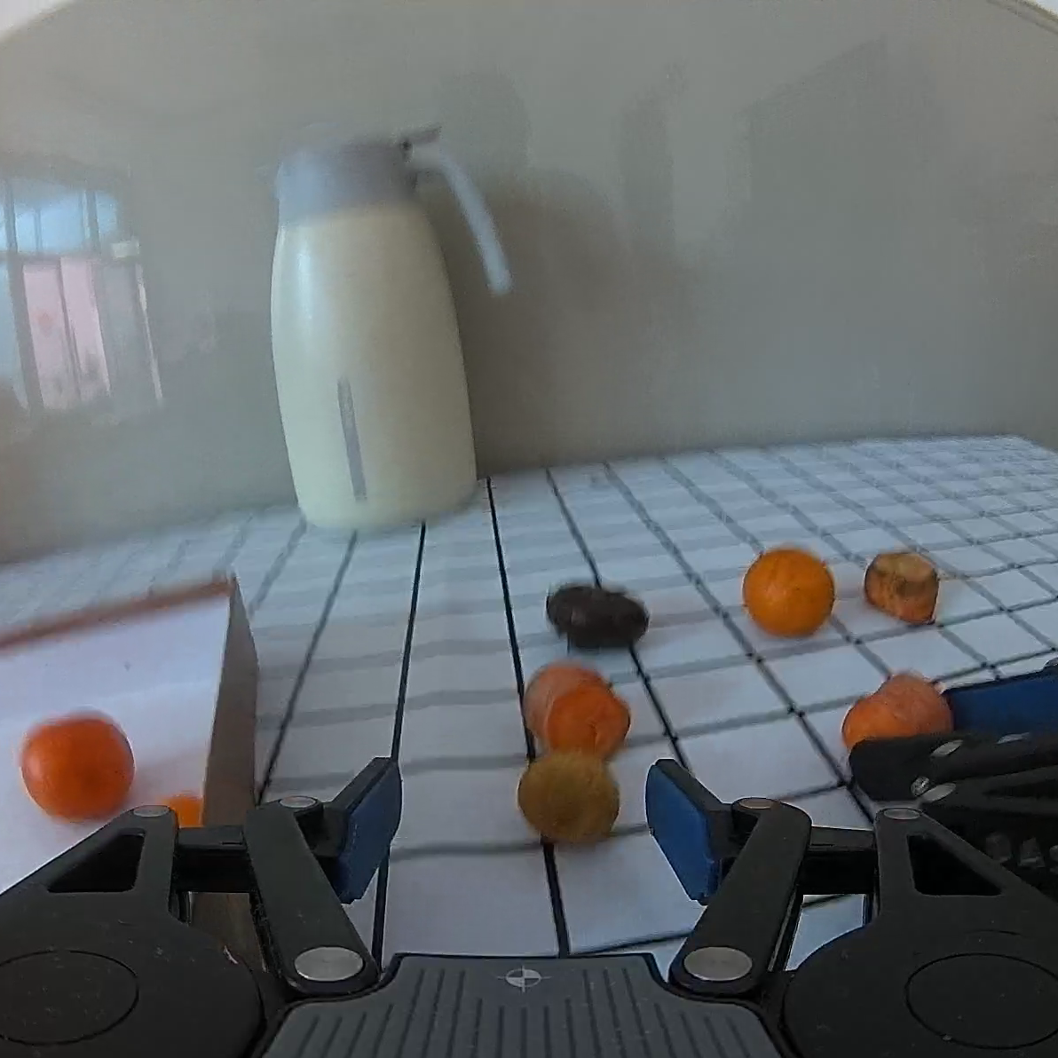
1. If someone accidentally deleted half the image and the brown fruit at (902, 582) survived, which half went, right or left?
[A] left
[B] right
A
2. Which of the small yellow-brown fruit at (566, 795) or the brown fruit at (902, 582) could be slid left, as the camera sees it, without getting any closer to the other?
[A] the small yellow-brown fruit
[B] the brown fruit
A
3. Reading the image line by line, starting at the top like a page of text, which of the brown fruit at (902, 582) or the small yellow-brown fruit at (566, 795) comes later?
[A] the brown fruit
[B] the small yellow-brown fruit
B
